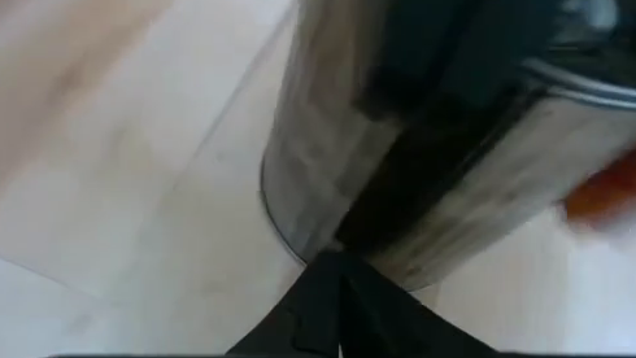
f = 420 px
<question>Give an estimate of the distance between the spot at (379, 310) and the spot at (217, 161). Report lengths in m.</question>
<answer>0.103m.</answer>
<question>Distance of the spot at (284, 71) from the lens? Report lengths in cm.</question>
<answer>19.3cm.</answer>
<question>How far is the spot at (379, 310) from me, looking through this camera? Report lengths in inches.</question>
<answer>2.8in.</answer>
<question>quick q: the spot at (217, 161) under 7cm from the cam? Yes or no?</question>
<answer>No.</answer>
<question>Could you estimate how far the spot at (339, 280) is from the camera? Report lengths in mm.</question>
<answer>86mm.</answer>
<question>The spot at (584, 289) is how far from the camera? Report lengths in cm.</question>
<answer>16.4cm.</answer>
